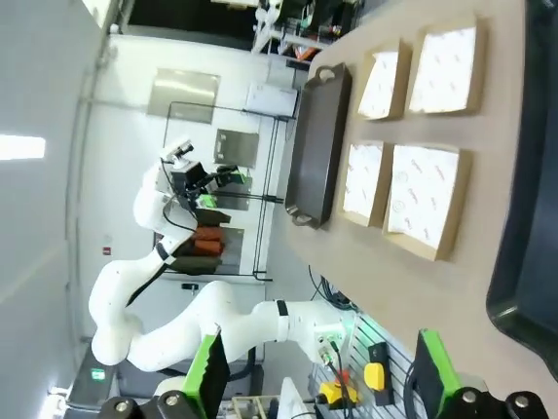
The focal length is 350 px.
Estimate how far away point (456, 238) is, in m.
0.423
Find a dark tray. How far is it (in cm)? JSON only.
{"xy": [325, 96], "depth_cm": 85.4}
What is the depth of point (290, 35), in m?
2.544
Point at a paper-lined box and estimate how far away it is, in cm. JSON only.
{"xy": [429, 174], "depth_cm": 46.9}
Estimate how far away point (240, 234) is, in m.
4.142
